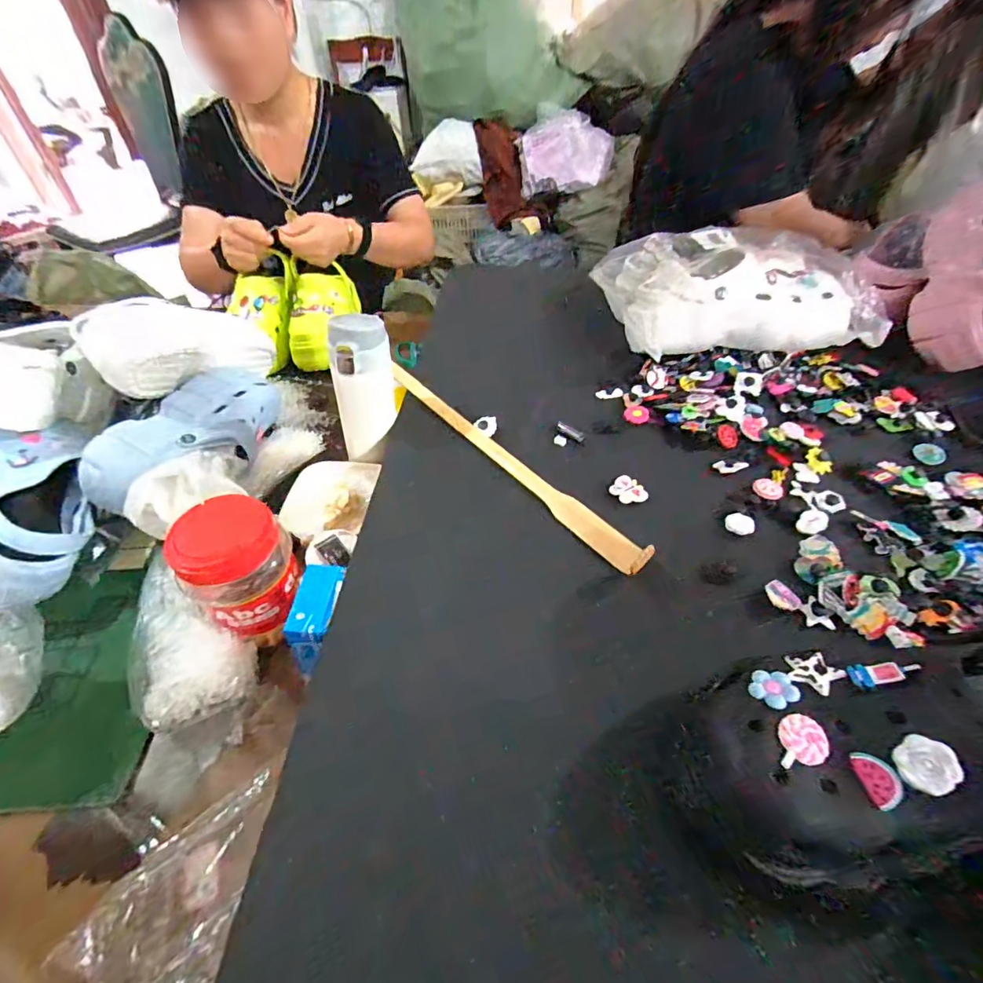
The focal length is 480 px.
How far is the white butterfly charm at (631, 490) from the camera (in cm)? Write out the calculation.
Opposite edges: (613, 480), (643, 503)
True size ≈ 3.7 cm
Size in pixels = √((643 - 613)² + (503 - 480)²) = 38 px
Depth = focal length · true size / size in pixels = 480 · 3.7 / 38 = 46.7 cm
